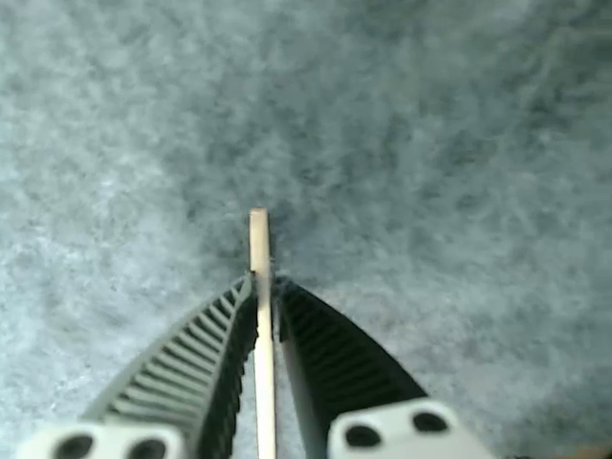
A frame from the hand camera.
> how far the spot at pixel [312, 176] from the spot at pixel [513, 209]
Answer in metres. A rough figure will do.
0.06 metres
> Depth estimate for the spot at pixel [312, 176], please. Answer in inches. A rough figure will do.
4 inches
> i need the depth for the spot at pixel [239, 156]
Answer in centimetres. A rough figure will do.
11 centimetres
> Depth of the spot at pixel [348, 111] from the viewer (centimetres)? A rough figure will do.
10 centimetres
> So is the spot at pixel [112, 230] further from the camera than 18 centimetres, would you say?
no
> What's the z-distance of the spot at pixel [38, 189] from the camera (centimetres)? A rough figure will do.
11 centimetres
